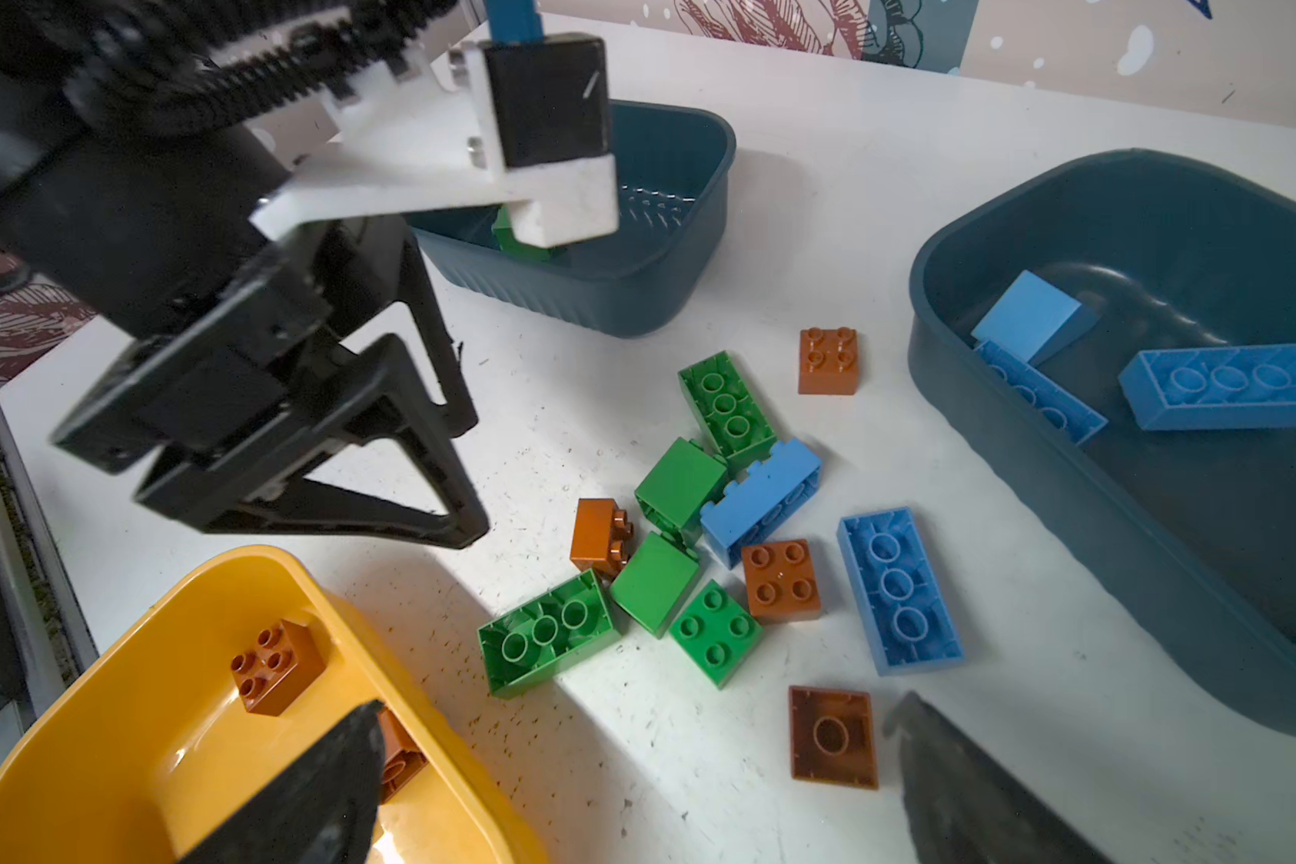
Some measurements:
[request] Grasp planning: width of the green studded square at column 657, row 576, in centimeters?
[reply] Roughly 3.1 cm.
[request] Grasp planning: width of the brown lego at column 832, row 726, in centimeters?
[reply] Roughly 3.3 cm.
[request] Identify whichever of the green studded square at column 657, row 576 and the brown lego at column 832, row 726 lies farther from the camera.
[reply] It would be the green studded square.
